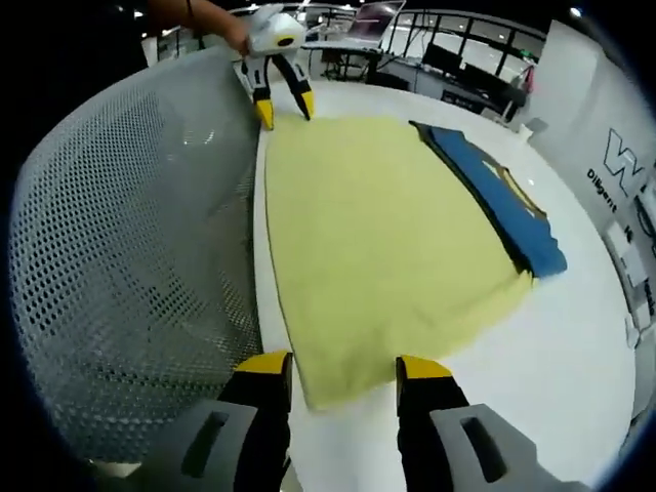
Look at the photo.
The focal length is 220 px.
Which is nearer in depth, pixel (508, 239) or pixel (441, 375)?
[A] pixel (441, 375)
[B] pixel (508, 239)
Answer:
A
Checking: how far is pixel (441, 359) from my camera right now?
[A] 2.6 cm
[B] 7.6 cm
[C] 12.9 cm
[D] 4.4 cm
Answer:
C
Checking: how far is pixel (257, 91) from pixel (441, 375)?
[A] 77.5 cm
[B] 37.4 cm
Answer:
B
